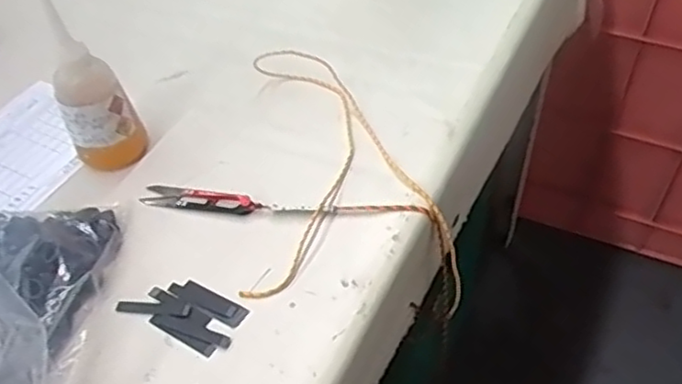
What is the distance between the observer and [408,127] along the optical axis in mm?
654

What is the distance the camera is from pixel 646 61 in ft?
3.757

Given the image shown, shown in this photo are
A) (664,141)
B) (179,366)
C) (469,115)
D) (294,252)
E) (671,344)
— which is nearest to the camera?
(179,366)

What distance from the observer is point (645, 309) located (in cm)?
143.3

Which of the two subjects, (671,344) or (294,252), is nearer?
(294,252)

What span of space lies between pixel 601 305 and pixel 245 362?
112.0cm

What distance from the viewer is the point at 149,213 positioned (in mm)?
617

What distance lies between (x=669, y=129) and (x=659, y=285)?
396 mm

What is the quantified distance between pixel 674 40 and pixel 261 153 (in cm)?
78.5

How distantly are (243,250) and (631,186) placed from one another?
99.6 centimetres

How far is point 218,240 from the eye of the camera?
23.04 inches

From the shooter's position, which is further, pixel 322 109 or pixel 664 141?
pixel 664 141

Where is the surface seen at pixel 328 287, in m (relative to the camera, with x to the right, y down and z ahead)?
(-0.010, 0.075, 0.535)

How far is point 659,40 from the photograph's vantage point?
3.673 ft

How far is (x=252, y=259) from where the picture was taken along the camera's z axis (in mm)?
562

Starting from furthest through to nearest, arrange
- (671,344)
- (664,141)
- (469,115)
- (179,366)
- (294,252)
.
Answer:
(671,344)
(664,141)
(469,115)
(294,252)
(179,366)

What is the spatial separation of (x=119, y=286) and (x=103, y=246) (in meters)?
0.035

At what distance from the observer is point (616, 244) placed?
1.435 metres

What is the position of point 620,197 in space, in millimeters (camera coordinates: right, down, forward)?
(560, 12, 1359)

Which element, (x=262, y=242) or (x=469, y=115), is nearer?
(x=262, y=242)

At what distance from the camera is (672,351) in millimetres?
1447

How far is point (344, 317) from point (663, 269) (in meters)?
1.160

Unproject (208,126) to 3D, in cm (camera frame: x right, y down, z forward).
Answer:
(-13.6, -6.7, 70.2)
